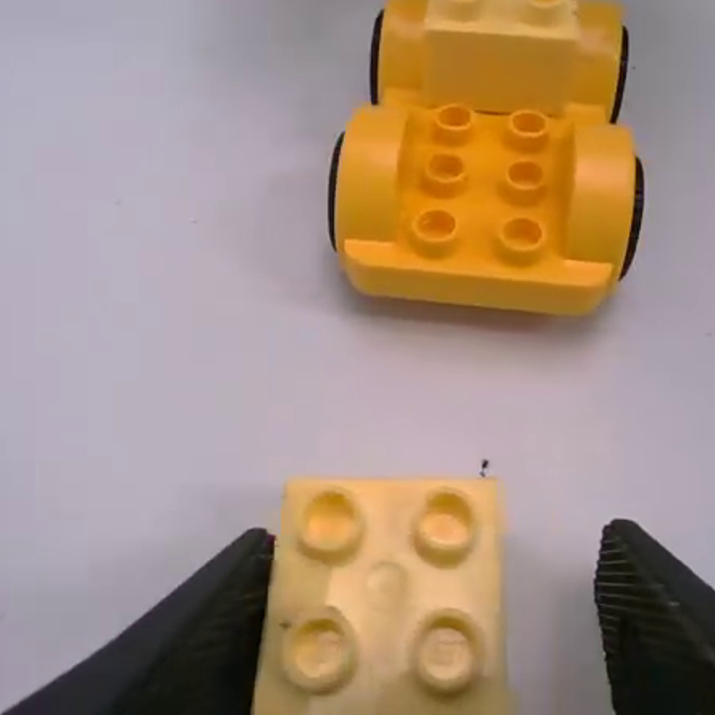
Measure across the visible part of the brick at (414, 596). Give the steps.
Actual size ≈ 3.2 cm
Edges: (268, 596), (504, 596)
Size in the image = 504 − 268 = 236 px
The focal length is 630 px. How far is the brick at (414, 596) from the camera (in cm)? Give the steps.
Distance from the camera = focal length × actual size / size in the image = 630 × 3.2 / 236 = 8.5 cm
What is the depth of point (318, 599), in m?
0.084
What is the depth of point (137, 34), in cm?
19.6
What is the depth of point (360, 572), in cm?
8.5
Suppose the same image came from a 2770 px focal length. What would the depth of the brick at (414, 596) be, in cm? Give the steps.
Distance from the camera = focal length × actual size / size in the image = 2770 × 3.2 / 236 = 37.6 cm
